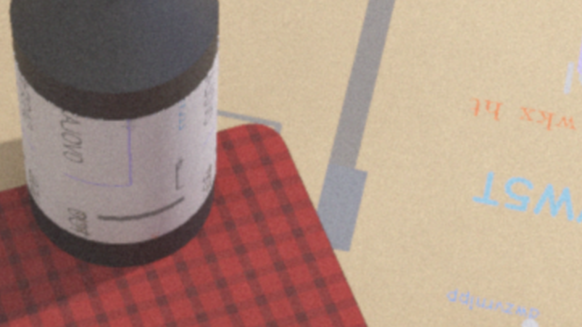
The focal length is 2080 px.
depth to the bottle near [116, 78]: 0.589 m
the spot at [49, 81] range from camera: 0.595 m
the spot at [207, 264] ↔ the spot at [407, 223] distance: 0.068 m
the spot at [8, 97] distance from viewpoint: 0.707 m
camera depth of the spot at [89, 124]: 0.604 m
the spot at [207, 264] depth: 0.671 m
